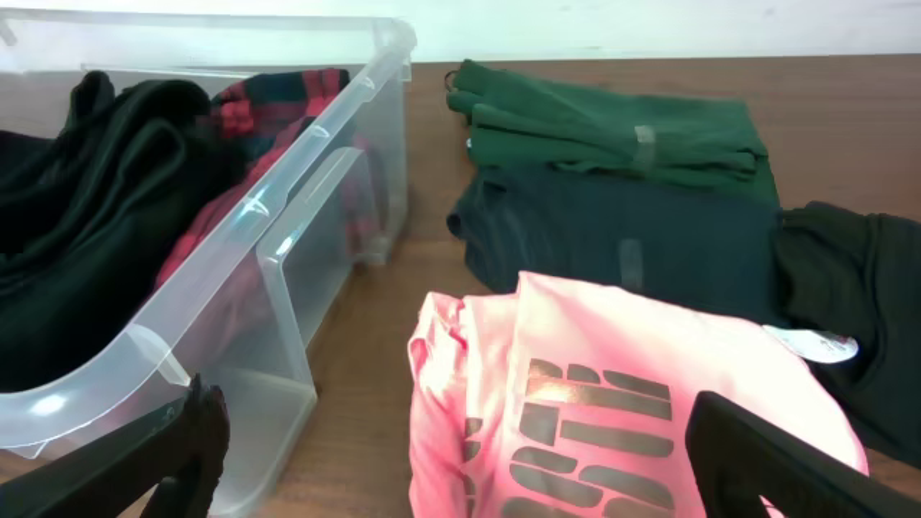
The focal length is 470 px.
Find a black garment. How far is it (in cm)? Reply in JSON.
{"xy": [669, 242], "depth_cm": 28.3}
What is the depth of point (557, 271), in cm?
27.9
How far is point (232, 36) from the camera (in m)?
0.35
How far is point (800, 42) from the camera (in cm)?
54.3
